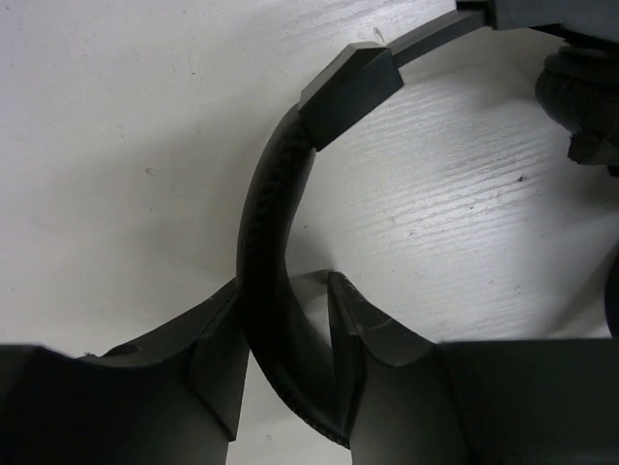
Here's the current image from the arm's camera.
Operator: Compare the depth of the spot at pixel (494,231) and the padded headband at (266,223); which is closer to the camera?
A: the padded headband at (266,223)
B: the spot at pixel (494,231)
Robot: A
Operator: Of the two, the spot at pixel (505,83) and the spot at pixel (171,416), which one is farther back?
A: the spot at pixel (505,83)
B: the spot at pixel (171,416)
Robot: A
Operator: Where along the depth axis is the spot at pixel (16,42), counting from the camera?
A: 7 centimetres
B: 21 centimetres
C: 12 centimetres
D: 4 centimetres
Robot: C
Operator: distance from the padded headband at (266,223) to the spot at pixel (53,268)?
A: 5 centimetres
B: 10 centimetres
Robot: B
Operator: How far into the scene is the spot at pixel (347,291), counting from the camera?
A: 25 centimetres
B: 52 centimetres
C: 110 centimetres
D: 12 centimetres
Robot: D
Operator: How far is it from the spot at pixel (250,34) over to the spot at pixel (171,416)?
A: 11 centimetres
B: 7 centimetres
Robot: A
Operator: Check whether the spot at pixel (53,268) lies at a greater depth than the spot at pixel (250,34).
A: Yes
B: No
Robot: A
